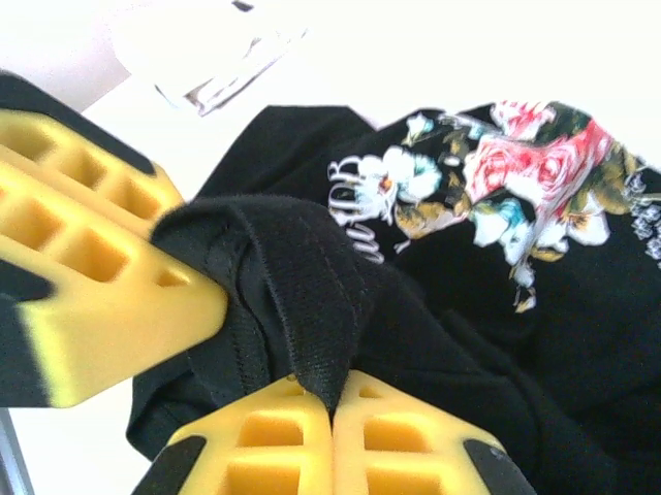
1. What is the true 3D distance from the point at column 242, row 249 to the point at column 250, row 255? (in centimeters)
Roughly 0.2cm
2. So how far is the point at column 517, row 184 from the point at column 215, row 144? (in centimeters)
Roughly 31.2cm
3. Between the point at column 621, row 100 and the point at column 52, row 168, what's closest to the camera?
The point at column 52, row 168
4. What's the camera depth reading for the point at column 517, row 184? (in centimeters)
Roughly 23.4cm
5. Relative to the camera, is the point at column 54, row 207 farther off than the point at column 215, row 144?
No
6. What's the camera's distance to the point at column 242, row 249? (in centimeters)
Roughly 9.0cm
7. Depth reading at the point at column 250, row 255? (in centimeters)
Roughly 9.0cm
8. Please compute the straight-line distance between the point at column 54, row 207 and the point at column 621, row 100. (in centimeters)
Roughly 39.9cm
